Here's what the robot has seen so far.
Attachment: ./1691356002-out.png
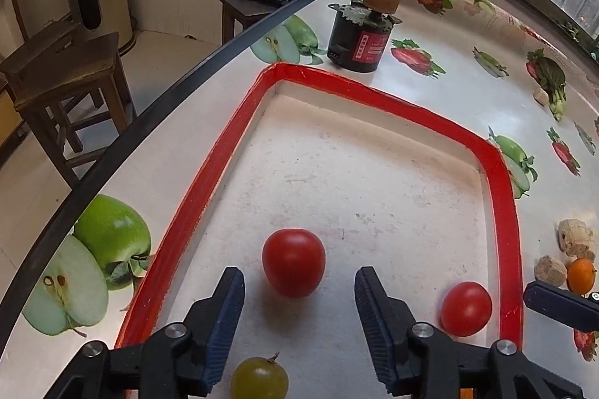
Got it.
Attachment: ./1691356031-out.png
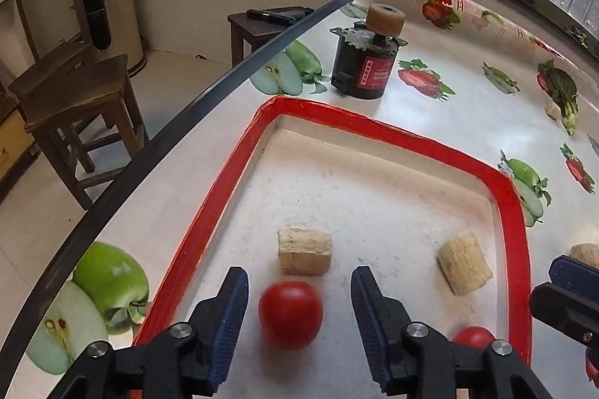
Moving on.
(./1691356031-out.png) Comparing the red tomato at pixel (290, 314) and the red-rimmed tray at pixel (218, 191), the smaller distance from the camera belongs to the red tomato.
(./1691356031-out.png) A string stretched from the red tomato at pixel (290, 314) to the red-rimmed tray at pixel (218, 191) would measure 7.6 cm.
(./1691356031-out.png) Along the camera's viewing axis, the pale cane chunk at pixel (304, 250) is 14.6 cm out.
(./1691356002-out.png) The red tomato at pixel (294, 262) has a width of 3.0 cm.
